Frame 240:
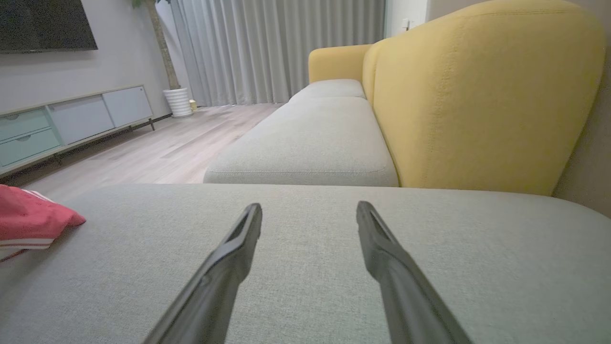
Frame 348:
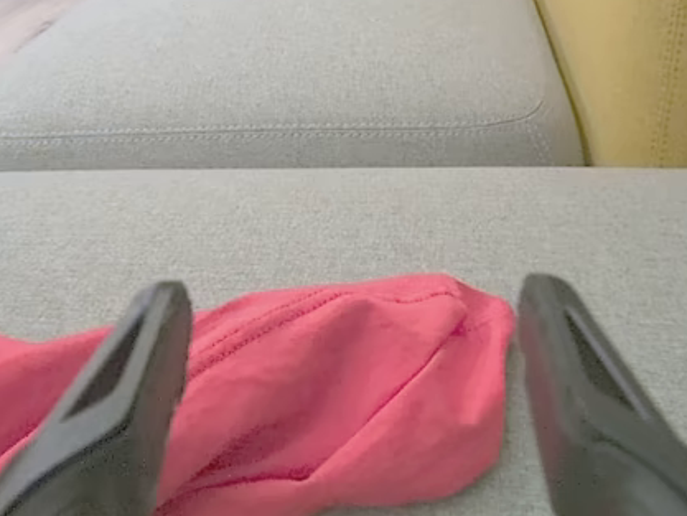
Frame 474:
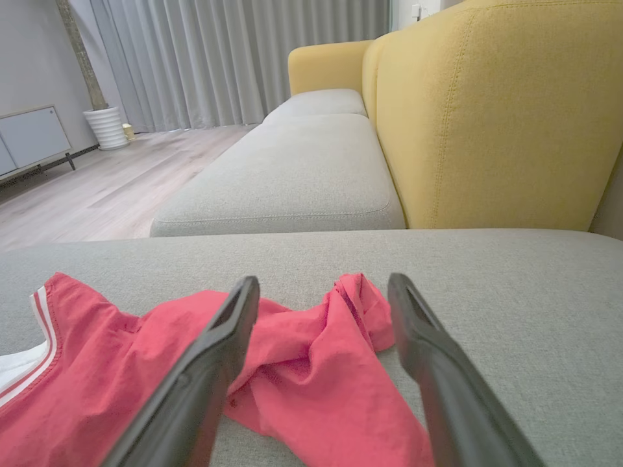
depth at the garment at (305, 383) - 0.7 feet
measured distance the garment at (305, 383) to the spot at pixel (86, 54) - 13.0 feet
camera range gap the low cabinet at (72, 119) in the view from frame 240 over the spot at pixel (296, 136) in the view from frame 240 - 3.6 feet
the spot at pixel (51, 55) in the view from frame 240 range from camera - 6.4 feet
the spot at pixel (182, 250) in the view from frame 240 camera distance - 1.0 feet
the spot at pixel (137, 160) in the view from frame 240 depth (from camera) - 6.0 feet
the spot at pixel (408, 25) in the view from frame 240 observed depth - 6.1 feet
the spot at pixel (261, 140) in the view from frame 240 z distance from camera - 2.6 feet
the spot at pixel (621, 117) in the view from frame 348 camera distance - 2.0 feet
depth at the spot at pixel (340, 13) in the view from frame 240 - 10.3 feet
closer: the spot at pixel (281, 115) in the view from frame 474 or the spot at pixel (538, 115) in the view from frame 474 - the spot at pixel (538, 115) in the view from frame 474
